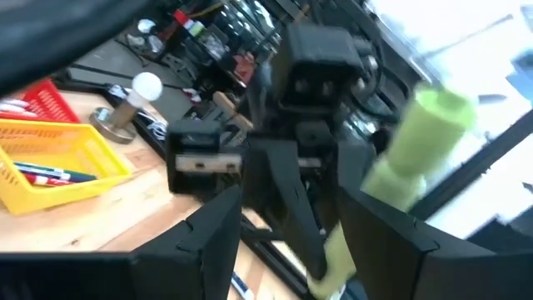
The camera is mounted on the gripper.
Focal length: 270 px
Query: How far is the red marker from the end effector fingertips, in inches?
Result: 15.4
